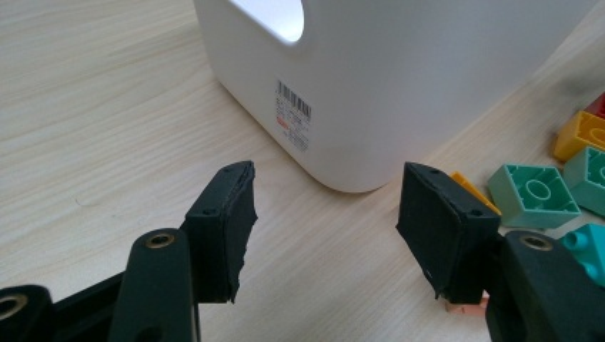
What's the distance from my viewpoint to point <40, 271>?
15.2 centimeters.
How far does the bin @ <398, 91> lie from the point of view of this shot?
11.8 centimeters.
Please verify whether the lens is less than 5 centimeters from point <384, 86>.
No.
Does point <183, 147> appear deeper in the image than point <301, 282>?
Yes.
